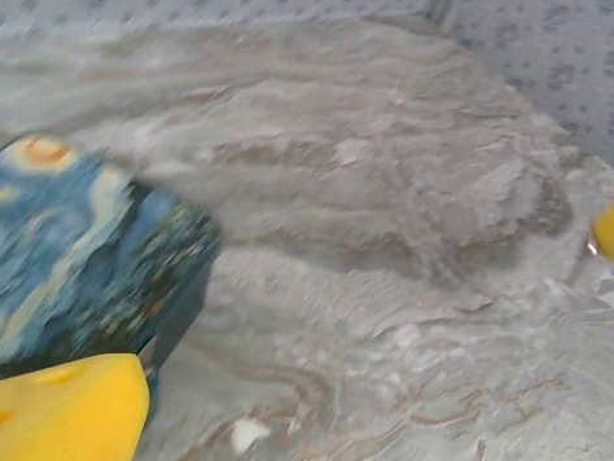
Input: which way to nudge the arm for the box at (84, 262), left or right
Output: left
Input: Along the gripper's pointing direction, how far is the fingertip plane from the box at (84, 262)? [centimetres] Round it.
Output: 14 centimetres
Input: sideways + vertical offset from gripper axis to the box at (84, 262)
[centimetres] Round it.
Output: left by 15 centimetres, down by 7 centimetres
